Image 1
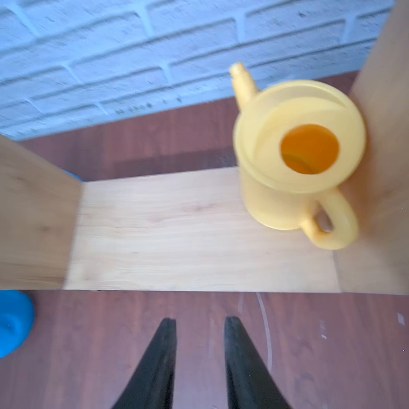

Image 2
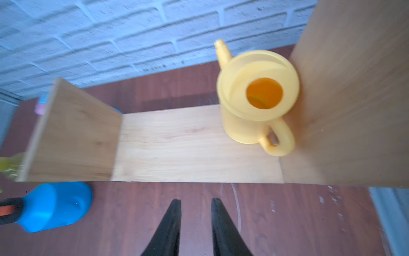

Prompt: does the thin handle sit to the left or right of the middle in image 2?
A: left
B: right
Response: B

